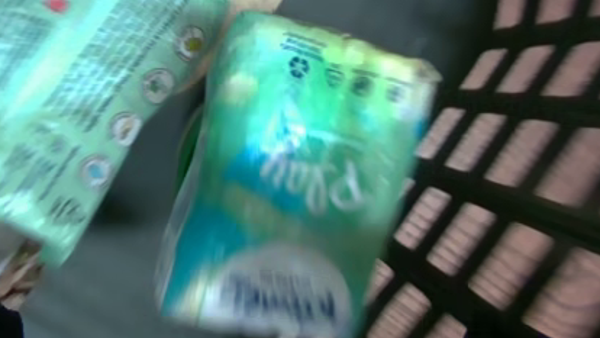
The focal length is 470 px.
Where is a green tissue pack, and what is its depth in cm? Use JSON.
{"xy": [289, 174], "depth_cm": 10.8}
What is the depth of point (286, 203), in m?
0.109
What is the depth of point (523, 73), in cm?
18.0
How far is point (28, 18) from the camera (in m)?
0.148
